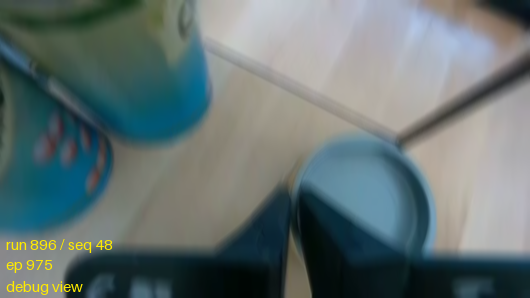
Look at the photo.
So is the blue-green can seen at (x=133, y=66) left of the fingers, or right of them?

Left.

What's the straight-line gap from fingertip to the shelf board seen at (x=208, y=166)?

Approximately 6.0 centimetres.

